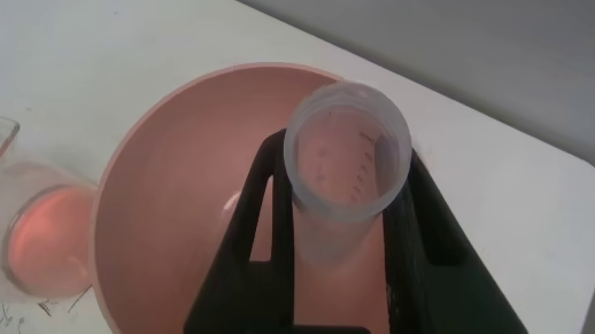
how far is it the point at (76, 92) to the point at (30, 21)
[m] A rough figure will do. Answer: About 0.09 m
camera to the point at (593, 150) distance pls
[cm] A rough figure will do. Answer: About 23 cm
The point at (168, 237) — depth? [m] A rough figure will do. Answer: About 0.20 m
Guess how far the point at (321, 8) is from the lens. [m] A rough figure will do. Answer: About 0.26 m
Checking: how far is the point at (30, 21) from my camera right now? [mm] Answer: About 305 mm
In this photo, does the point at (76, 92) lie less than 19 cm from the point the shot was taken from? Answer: Nope
